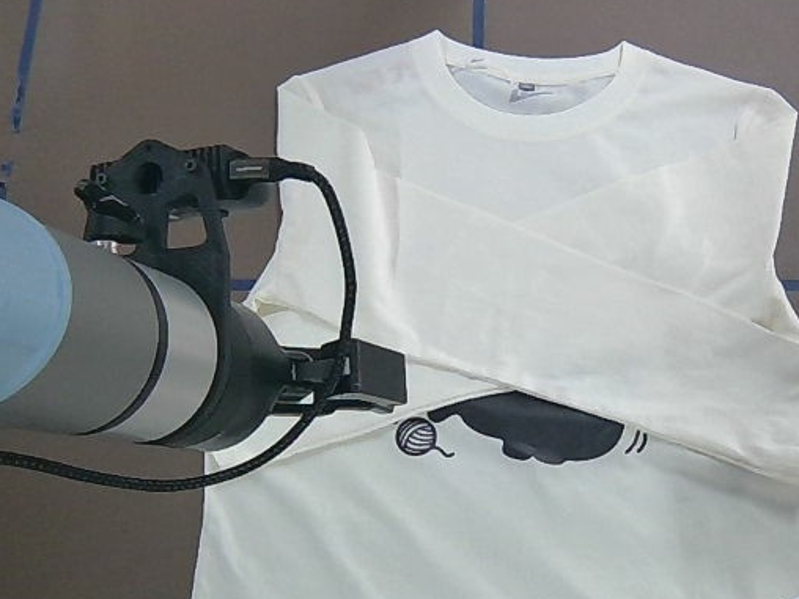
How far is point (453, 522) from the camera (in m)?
0.823
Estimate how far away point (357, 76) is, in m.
0.966
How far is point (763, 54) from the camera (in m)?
0.983
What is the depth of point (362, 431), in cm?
84.9
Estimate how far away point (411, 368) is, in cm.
86.0
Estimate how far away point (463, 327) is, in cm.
87.5
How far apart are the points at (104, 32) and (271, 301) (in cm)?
31.7
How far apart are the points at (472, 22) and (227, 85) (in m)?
0.226
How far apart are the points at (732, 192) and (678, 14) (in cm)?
19.0
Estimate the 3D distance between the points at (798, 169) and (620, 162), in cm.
15.1
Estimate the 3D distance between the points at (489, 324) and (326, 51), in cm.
31.1
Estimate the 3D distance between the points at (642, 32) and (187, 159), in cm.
60.6
